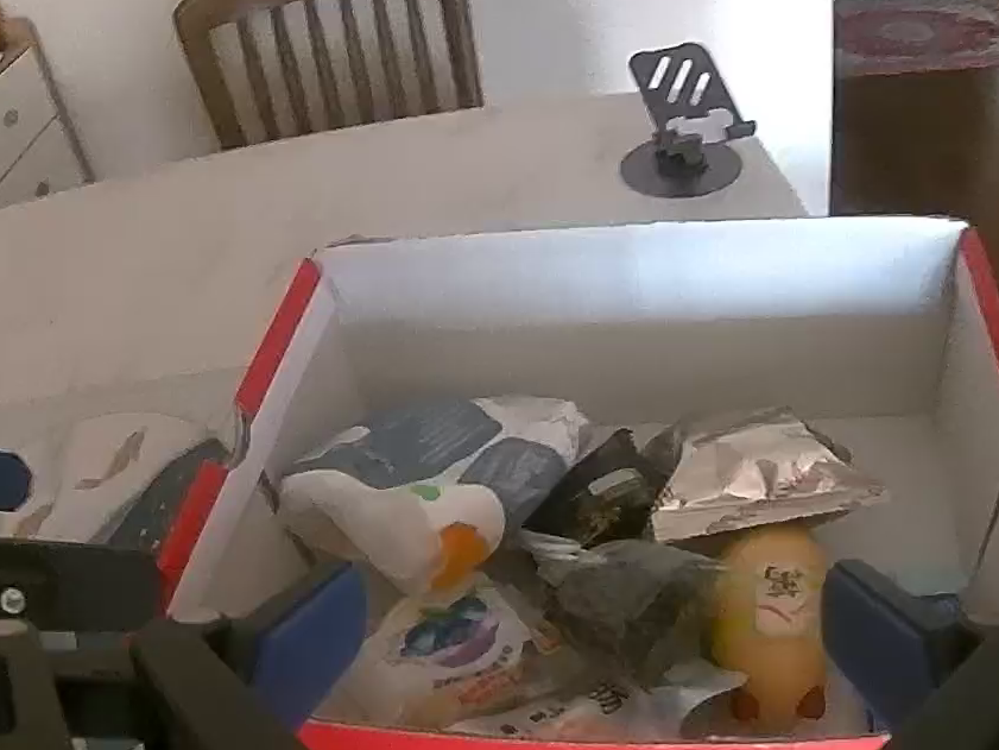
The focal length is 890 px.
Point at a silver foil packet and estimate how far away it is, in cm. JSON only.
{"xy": [760, 470], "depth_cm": 32.2}
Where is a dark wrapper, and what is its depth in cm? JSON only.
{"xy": [628, 588], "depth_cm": 28.7}
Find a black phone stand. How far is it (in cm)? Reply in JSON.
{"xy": [683, 138], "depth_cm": 53.5}
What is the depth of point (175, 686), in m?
0.072
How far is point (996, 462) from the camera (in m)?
0.293
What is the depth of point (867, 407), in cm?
39.7
